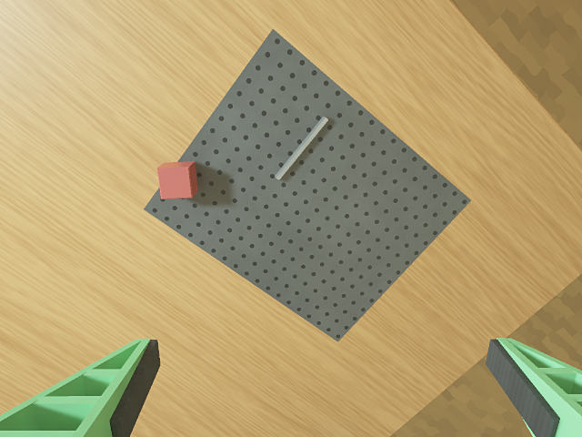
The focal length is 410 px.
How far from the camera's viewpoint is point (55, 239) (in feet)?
1.350

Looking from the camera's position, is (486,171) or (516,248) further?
(516,248)

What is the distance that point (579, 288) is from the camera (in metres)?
1.354

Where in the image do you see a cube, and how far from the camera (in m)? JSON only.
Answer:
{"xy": [177, 179], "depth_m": 0.368}

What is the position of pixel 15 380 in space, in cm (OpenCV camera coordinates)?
(-30.8, 18.1, 46.1)

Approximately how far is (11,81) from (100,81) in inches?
3.06

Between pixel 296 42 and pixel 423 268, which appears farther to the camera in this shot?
pixel 423 268

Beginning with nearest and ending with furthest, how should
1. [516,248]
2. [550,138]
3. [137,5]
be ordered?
[137,5] → [550,138] → [516,248]

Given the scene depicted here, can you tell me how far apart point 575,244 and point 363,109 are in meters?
0.271

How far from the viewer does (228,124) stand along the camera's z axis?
1.255ft

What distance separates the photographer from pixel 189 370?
46.5 centimetres

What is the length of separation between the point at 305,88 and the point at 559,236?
306mm

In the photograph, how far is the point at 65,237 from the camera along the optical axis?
1.348 ft

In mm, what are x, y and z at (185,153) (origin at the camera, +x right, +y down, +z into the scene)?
(-99, -61, 389)

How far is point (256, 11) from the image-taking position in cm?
35.4

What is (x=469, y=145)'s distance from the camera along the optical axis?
397mm

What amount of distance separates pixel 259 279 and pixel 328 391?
0.164 m

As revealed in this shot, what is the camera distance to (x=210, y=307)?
441mm
